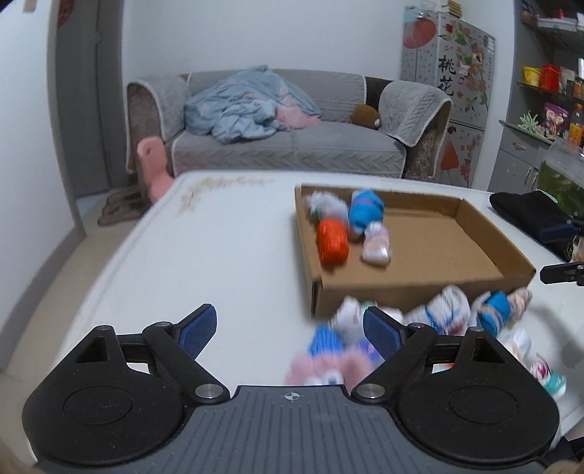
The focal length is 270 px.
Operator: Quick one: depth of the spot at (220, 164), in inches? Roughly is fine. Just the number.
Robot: 48
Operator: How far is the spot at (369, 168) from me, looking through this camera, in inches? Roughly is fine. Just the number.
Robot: 51
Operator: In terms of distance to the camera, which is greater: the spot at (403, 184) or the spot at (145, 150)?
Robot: spot at (145, 150)
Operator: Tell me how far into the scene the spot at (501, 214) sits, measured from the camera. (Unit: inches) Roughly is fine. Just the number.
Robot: 20
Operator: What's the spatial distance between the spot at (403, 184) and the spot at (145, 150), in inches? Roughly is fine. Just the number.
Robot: 37
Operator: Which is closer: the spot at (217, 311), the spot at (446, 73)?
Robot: spot at (217, 311)
